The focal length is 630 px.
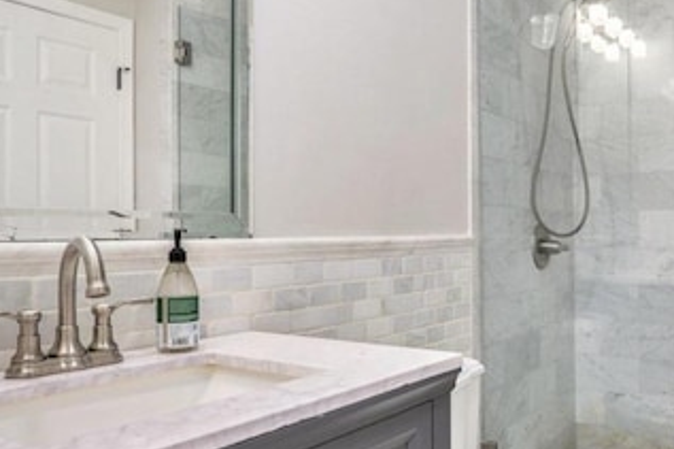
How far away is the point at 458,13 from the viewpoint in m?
2.11

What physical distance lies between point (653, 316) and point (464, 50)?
1.14 metres

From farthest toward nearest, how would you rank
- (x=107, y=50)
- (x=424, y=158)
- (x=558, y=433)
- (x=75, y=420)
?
(x=558, y=433)
(x=424, y=158)
(x=107, y=50)
(x=75, y=420)

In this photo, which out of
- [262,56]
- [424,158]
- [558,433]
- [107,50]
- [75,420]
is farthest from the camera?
[558,433]

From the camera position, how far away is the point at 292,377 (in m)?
1.02

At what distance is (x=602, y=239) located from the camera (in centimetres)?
217

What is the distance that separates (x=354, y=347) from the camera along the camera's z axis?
3.60ft

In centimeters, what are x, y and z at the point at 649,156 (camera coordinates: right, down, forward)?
(109, -24, 205)

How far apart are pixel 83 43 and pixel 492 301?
149 cm

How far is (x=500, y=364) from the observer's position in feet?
7.09

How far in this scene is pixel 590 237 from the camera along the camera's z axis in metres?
2.20

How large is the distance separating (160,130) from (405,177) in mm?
792

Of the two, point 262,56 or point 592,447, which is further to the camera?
point 592,447

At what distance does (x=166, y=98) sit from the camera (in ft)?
4.09

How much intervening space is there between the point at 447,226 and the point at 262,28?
87 cm

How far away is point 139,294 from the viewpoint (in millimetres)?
1178

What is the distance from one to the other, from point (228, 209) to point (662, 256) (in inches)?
59.7

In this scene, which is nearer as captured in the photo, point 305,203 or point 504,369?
point 305,203

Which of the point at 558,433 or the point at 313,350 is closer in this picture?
the point at 313,350

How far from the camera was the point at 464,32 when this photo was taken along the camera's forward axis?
213 centimetres

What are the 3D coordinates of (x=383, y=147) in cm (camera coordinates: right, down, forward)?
(14, -21, 177)

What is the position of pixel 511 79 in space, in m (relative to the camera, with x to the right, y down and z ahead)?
(0.64, -0.53, 2.23)

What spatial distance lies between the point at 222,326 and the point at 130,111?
0.43 meters
